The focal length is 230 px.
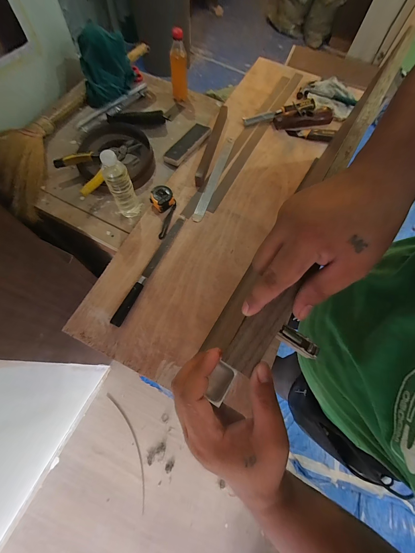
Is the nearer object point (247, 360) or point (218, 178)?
point (247, 360)

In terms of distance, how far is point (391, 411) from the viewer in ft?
0.728

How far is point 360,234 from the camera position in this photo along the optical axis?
0.162 metres

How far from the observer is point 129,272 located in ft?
1.884

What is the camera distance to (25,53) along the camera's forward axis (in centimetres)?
71.3

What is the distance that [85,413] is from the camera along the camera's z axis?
3.614ft

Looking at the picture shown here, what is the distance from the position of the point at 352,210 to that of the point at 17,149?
0.872m

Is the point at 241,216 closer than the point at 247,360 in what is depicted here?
No

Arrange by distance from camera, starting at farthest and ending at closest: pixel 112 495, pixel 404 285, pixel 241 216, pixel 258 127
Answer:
pixel 112 495, pixel 258 127, pixel 241 216, pixel 404 285

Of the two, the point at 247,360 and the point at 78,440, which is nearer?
the point at 247,360

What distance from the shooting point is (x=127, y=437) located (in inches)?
42.63

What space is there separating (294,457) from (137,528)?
725mm

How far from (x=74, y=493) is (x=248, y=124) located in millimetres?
1608

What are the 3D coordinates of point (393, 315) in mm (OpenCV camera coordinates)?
(185, 39, 234)

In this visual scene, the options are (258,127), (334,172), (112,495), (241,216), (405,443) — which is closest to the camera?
(405,443)

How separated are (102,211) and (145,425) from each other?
992mm

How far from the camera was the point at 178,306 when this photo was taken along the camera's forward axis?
558mm

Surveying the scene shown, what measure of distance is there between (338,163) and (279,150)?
50.3 cm

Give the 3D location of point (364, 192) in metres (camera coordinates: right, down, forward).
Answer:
(0.113, -0.061, 0.169)

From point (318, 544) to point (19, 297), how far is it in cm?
59.0

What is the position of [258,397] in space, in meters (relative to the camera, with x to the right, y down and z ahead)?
(0.044, 0.104, 0.200)

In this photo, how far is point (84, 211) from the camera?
0.656m

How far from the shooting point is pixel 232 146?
0.755m
